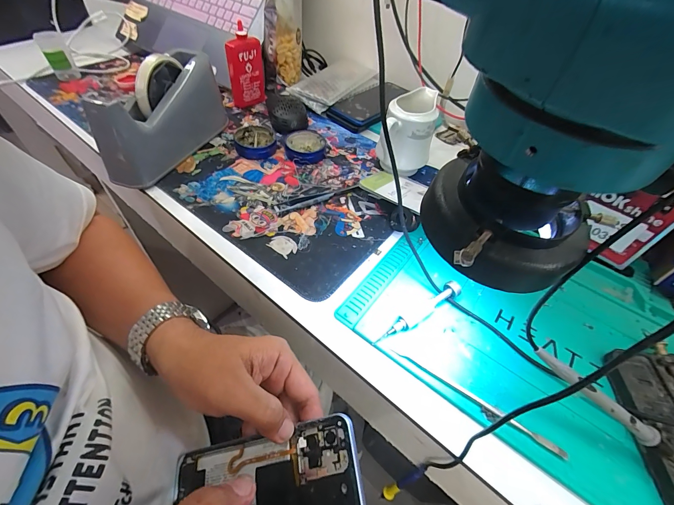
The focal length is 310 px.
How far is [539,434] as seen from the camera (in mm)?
260

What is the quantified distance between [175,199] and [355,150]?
0.28 metres

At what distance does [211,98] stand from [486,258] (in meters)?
0.50

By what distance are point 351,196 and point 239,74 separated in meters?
0.30

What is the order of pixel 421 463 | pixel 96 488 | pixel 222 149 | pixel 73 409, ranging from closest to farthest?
pixel 96 488
pixel 73 409
pixel 421 463
pixel 222 149

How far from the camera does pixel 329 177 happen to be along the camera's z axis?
0.46 meters

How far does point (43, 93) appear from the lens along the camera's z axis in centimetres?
54.6

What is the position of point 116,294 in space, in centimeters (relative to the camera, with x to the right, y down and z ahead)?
(-20.8, 3.9, 29.6)

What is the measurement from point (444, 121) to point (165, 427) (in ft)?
1.88

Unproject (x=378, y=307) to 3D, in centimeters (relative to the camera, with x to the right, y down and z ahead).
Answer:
(4.3, 5.7, 32.3)

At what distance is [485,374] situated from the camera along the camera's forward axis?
0.29 meters

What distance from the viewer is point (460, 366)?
294mm

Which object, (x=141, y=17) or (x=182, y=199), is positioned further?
(x=141, y=17)

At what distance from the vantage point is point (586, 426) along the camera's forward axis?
0.27m

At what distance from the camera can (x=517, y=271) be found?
172 millimetres

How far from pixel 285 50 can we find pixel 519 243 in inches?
21.93

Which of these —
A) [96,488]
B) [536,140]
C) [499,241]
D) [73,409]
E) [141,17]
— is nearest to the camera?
[536,140]

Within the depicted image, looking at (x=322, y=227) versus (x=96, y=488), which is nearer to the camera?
(x=96, y=488)

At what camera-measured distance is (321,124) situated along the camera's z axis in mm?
547

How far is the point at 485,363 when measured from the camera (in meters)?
0.30

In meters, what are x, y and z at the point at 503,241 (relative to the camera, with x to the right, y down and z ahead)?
(0.089, -0.006, 0.169)

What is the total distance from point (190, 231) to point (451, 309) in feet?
1.03

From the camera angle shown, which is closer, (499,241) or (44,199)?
(499,241)
